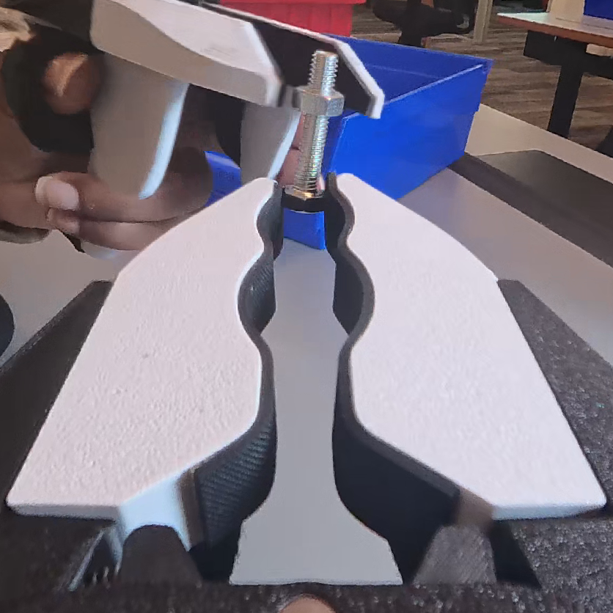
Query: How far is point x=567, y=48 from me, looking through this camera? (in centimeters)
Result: 204.6 cm
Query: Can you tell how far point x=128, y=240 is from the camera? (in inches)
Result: 9.1 in
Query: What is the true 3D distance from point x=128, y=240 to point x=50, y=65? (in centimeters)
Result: 7.4 cm
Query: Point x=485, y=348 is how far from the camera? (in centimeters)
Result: 8.5 cm
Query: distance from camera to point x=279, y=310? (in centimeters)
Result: 36.1 cm
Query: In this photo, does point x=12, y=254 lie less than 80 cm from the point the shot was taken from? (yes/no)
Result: Yes
